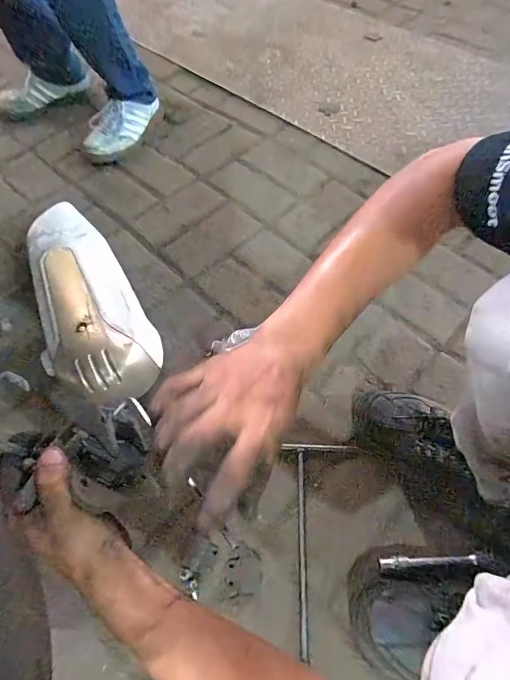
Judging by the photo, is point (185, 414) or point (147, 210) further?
point (147, 210)

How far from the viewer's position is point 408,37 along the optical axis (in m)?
1.12

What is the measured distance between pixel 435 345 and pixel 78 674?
2.195 feet

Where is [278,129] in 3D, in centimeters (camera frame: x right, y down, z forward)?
(6.3, -55.4, 100.5)

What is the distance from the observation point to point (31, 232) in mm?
799

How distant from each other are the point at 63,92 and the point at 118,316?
2.418ft

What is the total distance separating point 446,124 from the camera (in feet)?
3.18

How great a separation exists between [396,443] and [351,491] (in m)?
0.10

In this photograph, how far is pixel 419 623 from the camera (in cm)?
43.2

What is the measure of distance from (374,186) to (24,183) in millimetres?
820

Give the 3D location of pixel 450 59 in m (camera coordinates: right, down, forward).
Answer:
(0.556, -0.800, 1.086)

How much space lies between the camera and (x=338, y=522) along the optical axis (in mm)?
545

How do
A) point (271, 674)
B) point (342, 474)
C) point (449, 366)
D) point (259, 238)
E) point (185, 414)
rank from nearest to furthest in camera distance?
1. point (185, 414)
2. point (271, 674)
3. point (342, 474)
4. point (449, 366)
5. point (259, 238)

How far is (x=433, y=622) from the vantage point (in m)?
0.43

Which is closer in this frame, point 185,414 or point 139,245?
point 185,414

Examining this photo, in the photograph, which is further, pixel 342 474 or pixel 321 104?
pixel 321 104

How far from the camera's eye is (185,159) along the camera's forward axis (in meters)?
0.96

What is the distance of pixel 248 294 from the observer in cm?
73.2

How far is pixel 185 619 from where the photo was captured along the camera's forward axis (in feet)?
0.84

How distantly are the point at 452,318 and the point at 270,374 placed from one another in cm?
52.8

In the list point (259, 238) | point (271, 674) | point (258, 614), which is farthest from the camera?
point (259, 238)

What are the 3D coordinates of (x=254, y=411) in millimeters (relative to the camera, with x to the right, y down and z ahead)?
(0, 44, 235)

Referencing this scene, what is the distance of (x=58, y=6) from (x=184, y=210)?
46.6cm
